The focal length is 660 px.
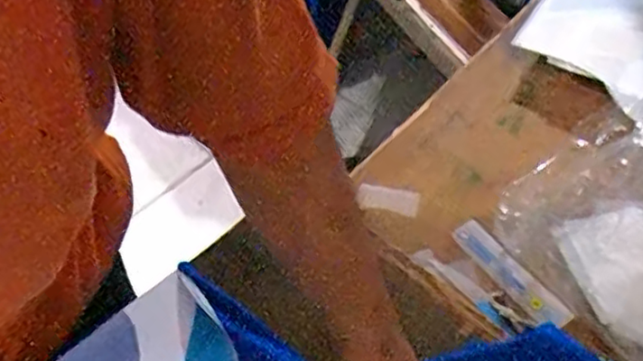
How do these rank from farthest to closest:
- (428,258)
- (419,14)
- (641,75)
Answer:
(419,14) > (641,75) > (428,258)

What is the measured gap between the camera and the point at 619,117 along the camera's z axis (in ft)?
2.194

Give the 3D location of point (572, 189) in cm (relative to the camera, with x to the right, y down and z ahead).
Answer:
(24.5, 0.8, 64.2)

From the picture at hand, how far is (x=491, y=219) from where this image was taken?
2.127 ft

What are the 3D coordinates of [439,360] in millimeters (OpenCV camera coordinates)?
(90, 138, 503)

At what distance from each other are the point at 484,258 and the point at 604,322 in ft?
0.386

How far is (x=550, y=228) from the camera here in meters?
0.624

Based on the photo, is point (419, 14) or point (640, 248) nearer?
point (640, 248)

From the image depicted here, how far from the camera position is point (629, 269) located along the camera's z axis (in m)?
0.604

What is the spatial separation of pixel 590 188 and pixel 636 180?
0.050 m

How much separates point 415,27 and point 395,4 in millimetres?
64

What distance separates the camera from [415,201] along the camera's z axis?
67.3 centimetres

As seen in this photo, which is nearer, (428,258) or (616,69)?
(428,258)

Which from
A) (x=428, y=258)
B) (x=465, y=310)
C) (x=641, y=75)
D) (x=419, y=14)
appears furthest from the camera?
(x=419, y=14)

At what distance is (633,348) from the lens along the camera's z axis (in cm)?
56.5

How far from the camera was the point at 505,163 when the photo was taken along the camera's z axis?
69.3 centimetres

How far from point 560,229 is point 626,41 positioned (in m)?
0.244

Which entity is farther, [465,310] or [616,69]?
[616,69]

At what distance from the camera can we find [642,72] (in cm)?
69.9

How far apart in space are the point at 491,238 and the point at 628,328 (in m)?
0.141

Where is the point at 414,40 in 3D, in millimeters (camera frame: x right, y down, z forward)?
(166, -250, 1166)

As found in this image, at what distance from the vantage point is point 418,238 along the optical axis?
65.0cm

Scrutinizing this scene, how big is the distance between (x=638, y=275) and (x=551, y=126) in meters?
0.183
